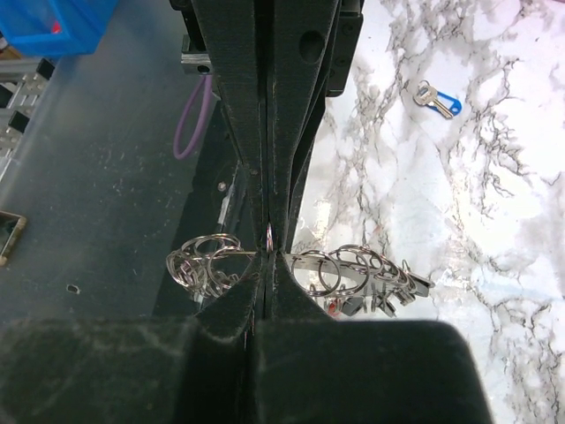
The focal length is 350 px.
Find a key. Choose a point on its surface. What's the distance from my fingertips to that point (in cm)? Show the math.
Where the fingertips would meet: at (270, 259), depth: about 14.9 cm
Key: at (426, 96), depth: about 40.9 cm
Forward = object depth - fingertip depth = 40.9 - 14.9 = 26.0 cm
Right of the fingertips: about 17.5 cm
Down from the fingertips: about -15.9 cm
Distance = sqrt(forward^2 + right^2 + down^2) = sqrt(26.0^2 + 17.5^2 + (-15.9)^2) = 35.1 cm
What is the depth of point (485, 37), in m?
0.41
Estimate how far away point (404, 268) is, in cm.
34.9
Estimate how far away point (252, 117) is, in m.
0.12
